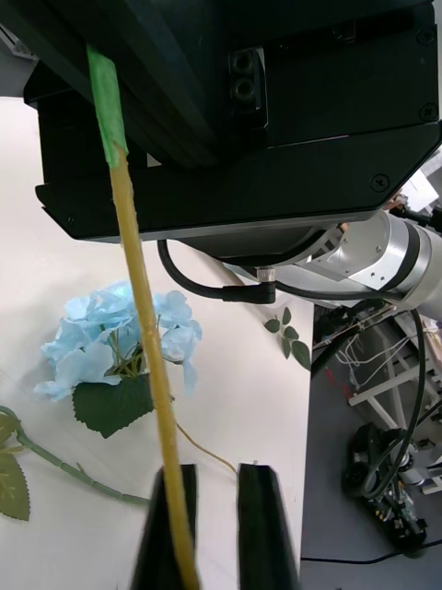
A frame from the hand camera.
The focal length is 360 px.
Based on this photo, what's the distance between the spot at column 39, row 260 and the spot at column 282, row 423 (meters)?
0.437 m

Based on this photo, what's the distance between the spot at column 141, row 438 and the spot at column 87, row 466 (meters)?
0.068 m

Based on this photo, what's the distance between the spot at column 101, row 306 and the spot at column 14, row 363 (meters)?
0.093 m

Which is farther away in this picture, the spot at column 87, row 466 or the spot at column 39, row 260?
the spot at column 39, row 260

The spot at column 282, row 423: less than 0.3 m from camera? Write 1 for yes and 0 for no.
0

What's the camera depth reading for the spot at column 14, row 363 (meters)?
0.326 m

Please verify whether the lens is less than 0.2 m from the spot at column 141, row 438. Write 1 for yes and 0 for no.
0

